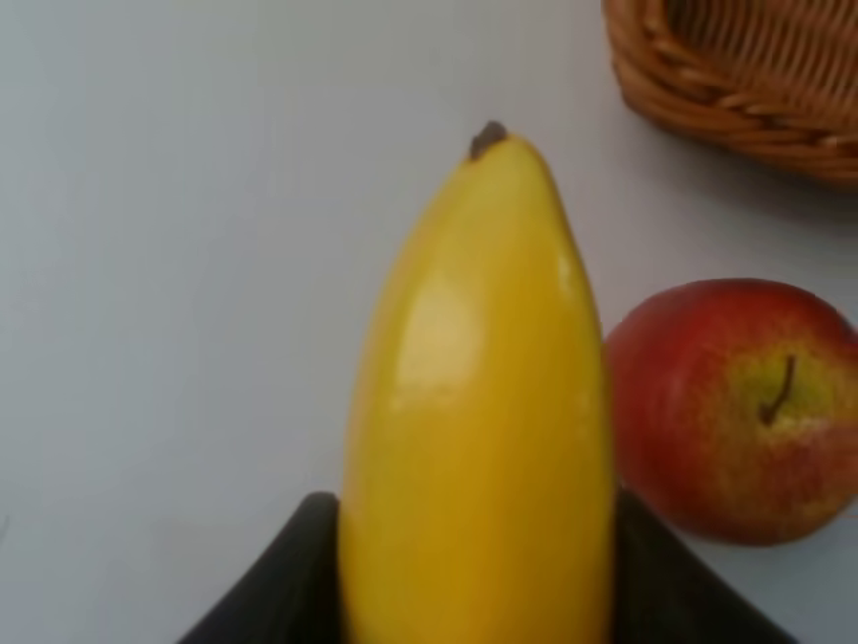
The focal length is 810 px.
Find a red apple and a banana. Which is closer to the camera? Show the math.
Red apple: at (732, 401), depth ≈ 21.6 cm
Banana: at (475, 401), depth ≈ 8.0 cm
Compare the depths: 8.0 < 21.6
Closer to the camera: banana
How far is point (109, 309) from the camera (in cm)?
24.0
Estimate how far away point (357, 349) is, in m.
0.259
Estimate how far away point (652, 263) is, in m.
0.285
